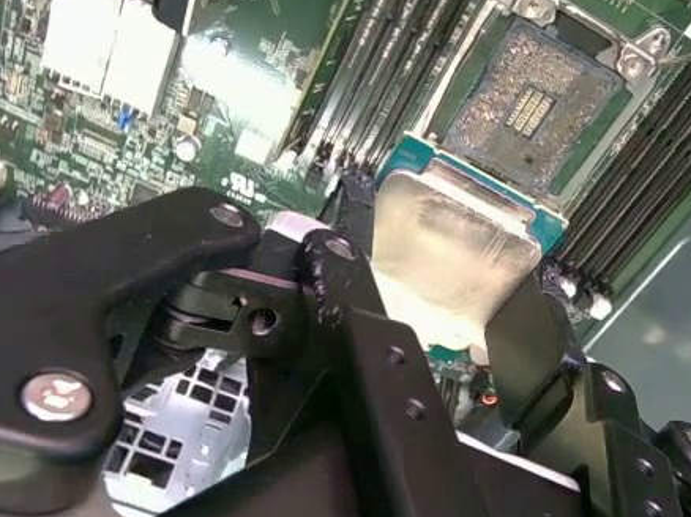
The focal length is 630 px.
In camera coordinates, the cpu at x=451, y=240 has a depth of 143 millimetres.
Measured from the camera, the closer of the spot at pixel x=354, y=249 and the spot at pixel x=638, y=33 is the spot at pixel x=354, y=249.
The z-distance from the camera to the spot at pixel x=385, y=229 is 143 millimetres.
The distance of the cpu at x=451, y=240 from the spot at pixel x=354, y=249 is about 36 millimetres.
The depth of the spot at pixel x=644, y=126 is 251 millimetres.
